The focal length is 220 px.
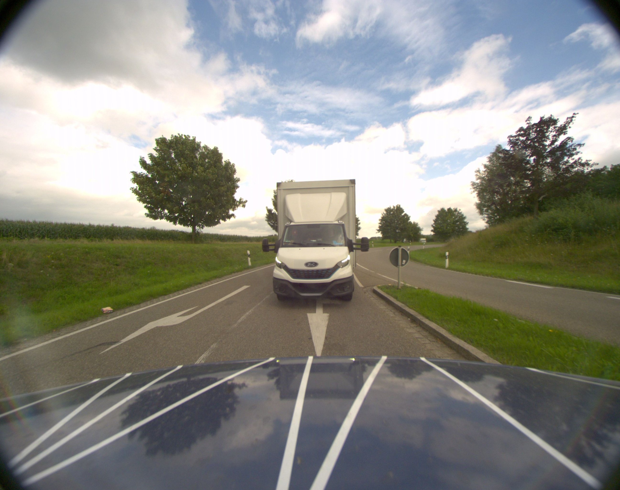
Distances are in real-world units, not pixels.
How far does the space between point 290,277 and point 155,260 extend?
29.0 ft

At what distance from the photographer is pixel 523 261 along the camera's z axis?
13202 mm

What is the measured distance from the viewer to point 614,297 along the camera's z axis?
282 inches

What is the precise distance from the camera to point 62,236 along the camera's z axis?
809 inches

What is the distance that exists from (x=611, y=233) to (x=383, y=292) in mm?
14803

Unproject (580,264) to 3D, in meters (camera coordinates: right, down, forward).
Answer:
(13.86, 0.88, 11.21)

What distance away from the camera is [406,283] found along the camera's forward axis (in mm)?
8865

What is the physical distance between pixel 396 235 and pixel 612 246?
48438 mm

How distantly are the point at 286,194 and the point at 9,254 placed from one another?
8.63m

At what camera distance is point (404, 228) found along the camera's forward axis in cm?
5785

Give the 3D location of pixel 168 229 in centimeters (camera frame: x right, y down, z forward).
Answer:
(-2085, -261, 3172)

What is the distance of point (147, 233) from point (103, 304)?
2632 cm

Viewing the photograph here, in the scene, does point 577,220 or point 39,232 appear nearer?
point 577,220

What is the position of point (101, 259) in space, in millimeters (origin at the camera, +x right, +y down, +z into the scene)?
(-8141, 482, 8442)

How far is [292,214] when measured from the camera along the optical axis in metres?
6.57

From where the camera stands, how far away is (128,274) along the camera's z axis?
28.2ft

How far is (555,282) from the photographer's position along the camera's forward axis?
9.82m

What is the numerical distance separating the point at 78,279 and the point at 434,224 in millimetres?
77073

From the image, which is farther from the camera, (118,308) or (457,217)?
(457,217)

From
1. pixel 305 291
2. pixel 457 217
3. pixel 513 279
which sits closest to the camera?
pixel 305 291

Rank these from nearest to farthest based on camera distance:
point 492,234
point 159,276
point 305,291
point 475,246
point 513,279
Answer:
point 305,291 < point 159,276 < point 513,279 < point 475,246 < point 492,234

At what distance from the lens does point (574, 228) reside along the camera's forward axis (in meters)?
12.9

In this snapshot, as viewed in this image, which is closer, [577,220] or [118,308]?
[118,308]
